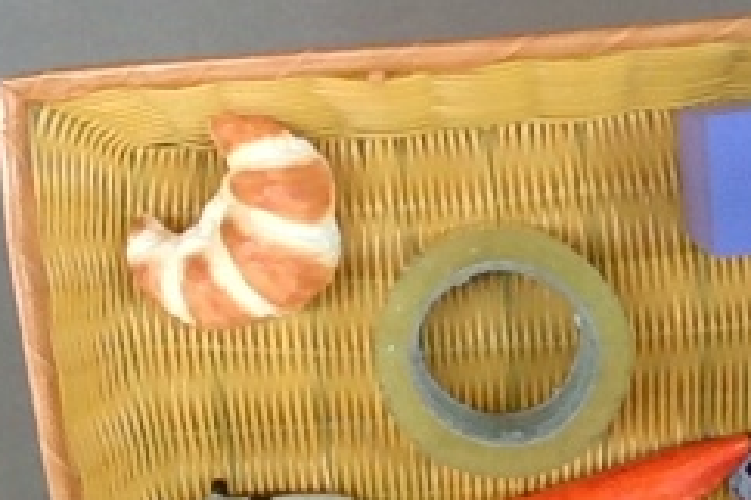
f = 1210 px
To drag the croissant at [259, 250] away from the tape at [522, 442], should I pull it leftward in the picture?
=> Yes
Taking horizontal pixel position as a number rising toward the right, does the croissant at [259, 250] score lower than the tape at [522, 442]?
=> Yes
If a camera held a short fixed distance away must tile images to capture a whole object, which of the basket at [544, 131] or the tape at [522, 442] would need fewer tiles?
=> The tape
